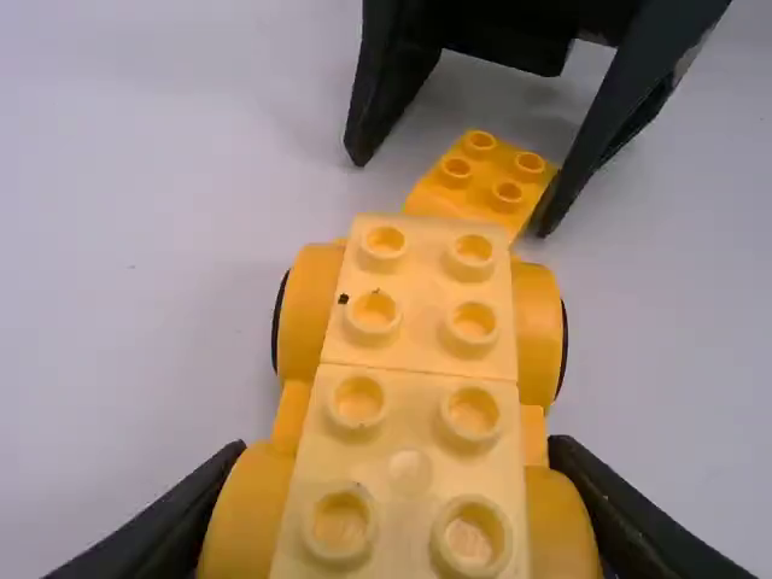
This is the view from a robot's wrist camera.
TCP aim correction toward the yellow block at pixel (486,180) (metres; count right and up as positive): (0.026, 0.042)
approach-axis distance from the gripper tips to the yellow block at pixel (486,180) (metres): 0.070
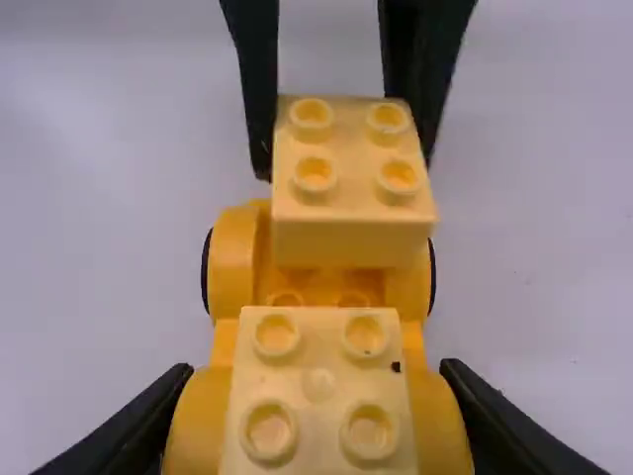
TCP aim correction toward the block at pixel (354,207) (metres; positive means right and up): (0.006, 0.046)
